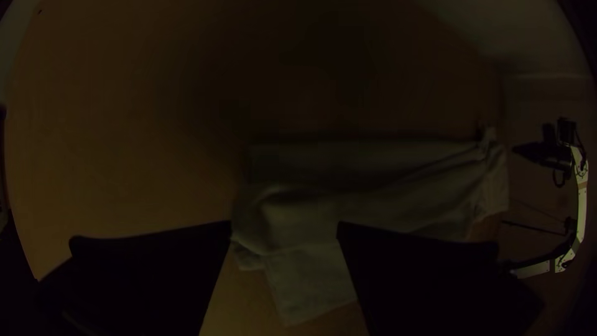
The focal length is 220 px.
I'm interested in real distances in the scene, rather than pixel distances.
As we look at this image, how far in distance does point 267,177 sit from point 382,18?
237 mm

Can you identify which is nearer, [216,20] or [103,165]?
[103,165]

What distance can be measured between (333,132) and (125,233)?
0.186 meters

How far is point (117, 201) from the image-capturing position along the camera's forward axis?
0.121 metres

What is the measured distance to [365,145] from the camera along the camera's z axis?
7.23 inches

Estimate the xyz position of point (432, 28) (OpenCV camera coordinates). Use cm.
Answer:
(25.3, -24.4, 24.0)

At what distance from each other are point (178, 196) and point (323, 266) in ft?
0.433

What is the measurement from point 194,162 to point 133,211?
0.061 metres

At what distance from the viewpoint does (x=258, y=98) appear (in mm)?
153

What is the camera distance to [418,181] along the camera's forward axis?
0.206 m

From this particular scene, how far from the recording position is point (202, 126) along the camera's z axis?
141 millimetres

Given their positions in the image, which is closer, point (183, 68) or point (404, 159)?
point (183, 68)

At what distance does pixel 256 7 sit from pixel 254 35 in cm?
3.2

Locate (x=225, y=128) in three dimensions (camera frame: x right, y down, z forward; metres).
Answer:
(-0.042, -0.030, 0.147)

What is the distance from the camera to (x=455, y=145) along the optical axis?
9.42 inches

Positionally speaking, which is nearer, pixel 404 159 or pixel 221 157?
pixel 221 157

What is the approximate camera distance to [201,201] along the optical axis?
0.144m

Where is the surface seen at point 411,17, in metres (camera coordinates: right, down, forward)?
(0.192, -0.231, 0.219)

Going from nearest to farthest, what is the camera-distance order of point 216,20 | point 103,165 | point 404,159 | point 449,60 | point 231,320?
point 103,165 < point 216,20 < point 231,320 < point 404,159 < point 449,60

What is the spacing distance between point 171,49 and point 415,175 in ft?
0.848

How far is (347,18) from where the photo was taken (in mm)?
178

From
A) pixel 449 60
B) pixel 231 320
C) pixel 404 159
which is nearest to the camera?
pixel 231 320

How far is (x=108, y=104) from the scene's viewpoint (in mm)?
113
